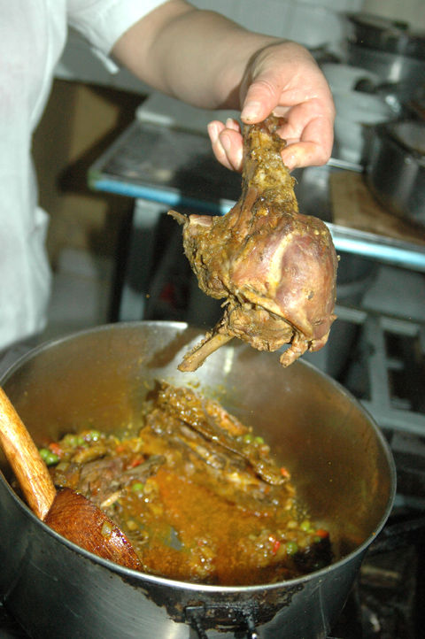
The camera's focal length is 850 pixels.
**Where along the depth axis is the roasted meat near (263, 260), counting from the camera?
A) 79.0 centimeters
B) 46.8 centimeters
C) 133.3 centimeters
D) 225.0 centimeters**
A)

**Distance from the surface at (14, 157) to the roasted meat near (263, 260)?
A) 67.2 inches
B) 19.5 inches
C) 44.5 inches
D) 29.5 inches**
B)

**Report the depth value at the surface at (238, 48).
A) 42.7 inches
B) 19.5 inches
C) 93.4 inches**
A)

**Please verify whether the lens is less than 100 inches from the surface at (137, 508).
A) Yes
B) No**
A)

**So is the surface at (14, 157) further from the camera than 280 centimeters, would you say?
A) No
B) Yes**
A)

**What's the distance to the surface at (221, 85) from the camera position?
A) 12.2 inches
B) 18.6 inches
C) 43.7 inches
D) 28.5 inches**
C)

